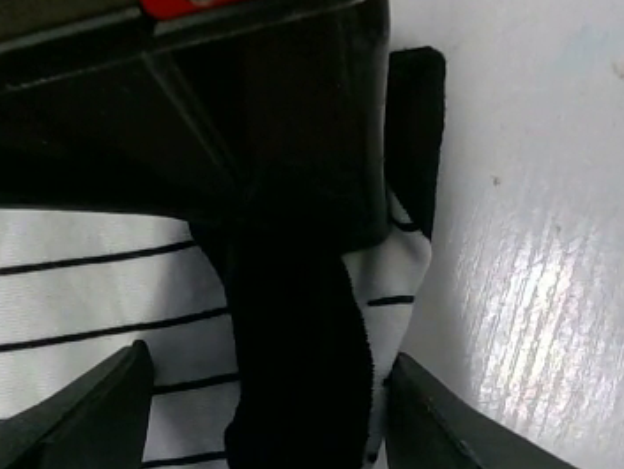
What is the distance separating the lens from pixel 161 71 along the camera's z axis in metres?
0.085

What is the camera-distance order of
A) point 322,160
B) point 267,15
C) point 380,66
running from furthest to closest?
point 322,160 → point 380,66 → point 267,15

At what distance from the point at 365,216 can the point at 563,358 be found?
0.186 ft

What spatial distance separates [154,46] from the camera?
64 millimetres

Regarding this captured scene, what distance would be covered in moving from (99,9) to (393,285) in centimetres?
10.0

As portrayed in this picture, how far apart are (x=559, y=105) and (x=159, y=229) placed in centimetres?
8.8

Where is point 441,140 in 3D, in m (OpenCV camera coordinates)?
(0.026, -0.019, 0.145)

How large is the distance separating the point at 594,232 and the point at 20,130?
112mm

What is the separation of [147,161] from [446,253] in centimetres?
7.1

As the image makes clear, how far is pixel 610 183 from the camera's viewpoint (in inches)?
5.70

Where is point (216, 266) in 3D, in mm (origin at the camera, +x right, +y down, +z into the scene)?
(-21, 7, 149)

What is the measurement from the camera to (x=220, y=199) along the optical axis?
0.386 ft

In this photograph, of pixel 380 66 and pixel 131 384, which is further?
pixel 131 384

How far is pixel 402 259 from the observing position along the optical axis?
5.80 inches

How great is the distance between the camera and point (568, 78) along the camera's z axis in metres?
0.144

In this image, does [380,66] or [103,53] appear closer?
[103,53]

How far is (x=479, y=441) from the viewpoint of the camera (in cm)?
9.3

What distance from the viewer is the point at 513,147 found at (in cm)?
14.6

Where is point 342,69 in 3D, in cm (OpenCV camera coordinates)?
(0.4, -2.0, 8.6)

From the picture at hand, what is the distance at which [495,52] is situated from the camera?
145mm

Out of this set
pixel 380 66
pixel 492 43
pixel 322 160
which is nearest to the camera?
pixel 380 66

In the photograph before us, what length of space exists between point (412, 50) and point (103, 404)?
0.090 m

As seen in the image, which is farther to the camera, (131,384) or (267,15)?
(131,384)
